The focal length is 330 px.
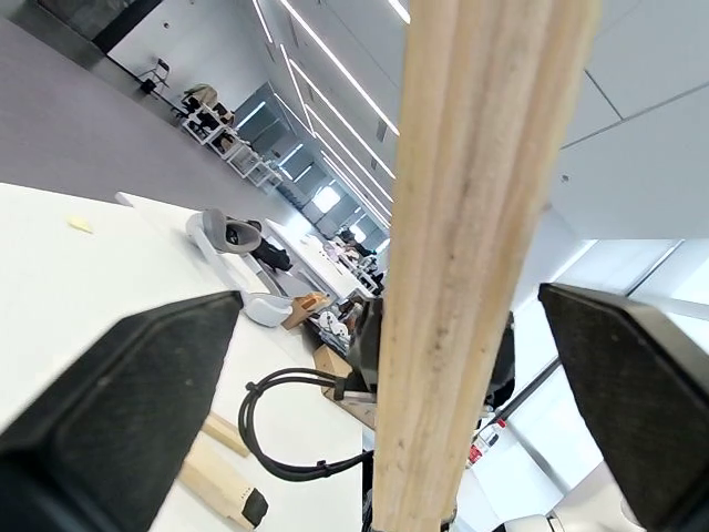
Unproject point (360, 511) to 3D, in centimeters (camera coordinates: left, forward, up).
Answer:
(2.4, 53.7, -36.4)

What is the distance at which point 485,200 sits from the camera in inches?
2.42

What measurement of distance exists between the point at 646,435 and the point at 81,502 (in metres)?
0.09

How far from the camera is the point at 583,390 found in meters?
0.07

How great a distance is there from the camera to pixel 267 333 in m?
0.76

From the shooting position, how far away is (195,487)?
334 mm

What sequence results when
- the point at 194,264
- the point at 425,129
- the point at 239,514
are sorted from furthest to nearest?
1. the point at 194,264
2. the point at 239,514
3. the point at 425,129

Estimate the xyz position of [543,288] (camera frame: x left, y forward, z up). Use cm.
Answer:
(-4.7, 9.5, -0.1)

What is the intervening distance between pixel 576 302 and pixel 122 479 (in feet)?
0.31

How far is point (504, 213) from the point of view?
0.06 m

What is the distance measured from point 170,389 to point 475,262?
0.06 meters

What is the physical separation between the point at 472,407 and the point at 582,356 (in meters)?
0.03

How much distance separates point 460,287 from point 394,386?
0.098 ft

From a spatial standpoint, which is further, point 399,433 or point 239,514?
point 239,514

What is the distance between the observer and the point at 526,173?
0.06 metres

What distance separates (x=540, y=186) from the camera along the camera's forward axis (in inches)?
2.41

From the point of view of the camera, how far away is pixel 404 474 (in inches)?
3.86

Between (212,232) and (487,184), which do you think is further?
(212,232)

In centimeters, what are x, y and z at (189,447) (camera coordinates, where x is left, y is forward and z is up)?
(4.1, 7.5, -3.7)

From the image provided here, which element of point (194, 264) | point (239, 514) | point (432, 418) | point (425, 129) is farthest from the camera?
point (194, 264)

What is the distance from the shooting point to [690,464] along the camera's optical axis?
0.165ft

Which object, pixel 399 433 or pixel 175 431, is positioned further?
pixel 399 433
